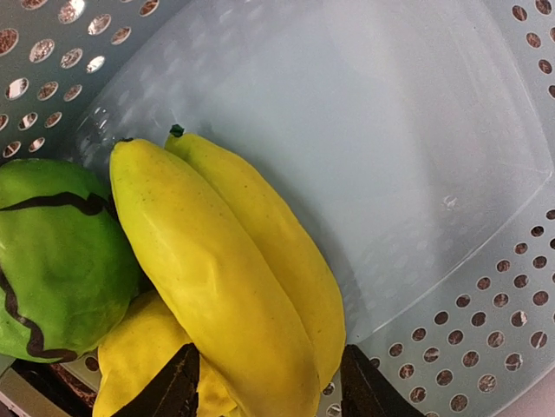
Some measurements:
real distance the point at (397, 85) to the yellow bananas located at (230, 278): 0.107 m
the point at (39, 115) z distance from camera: 0.085 m
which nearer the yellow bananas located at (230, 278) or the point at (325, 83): the yellow bananas located at (230, 278)
